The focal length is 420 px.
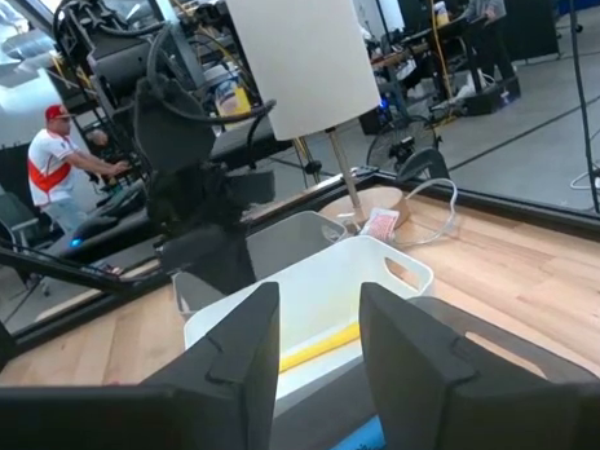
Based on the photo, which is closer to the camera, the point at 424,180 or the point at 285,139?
the point at 285,139

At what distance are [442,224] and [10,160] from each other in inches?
226.97

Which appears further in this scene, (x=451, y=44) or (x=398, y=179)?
(x=451, y=44)

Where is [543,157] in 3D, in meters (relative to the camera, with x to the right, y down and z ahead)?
(1.577, -0.438, 2.766)

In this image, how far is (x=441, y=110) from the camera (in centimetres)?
423.9

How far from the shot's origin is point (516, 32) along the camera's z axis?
4869mm

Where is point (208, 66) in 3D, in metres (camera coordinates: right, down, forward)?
(-0.305, -0.528, 1.393)

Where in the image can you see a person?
[61,157]

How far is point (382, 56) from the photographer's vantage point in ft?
16.37

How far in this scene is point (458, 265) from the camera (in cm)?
46.1

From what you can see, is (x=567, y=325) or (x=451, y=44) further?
(x=451, y=44)

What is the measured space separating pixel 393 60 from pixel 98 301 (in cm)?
477.2

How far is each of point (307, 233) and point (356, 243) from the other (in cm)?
14.7

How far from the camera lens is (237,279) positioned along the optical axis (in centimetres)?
42.2

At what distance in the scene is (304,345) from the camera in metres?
0.36

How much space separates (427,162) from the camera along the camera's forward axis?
2.434 feet

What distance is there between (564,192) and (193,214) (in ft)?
7.80

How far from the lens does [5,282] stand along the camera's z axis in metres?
5.06
